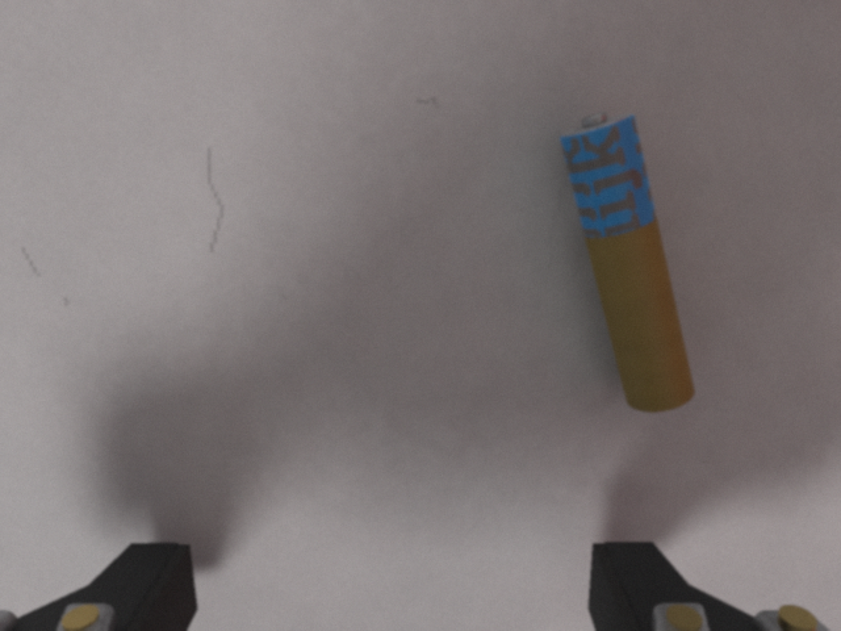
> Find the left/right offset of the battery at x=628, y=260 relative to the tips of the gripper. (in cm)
3.5 cm to the right
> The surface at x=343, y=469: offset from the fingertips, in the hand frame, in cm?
0.8 cm to the left, 1.7 cm up, 0.6 cm forward
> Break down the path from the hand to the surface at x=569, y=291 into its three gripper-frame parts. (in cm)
2.9 cm to the right, 4.9 cm up, 0.7 cm forward
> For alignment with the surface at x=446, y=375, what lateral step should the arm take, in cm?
0.9 cm to the right
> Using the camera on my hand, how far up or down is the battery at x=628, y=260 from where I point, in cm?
5.5 cm up
